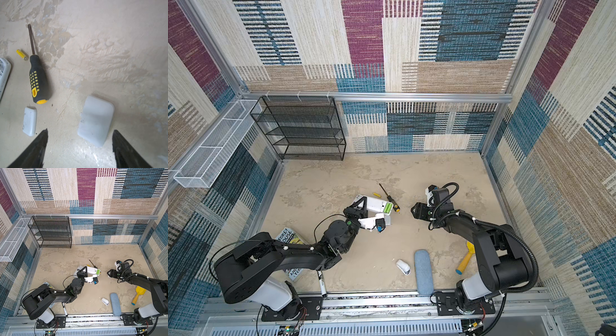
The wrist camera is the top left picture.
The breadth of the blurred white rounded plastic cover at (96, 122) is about 39 mm.
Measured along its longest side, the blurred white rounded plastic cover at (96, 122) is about 54 mm.
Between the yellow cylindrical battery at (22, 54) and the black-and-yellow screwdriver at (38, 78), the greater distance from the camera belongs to the yellow cylindrical battery.
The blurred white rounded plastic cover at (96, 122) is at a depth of 119 mm.
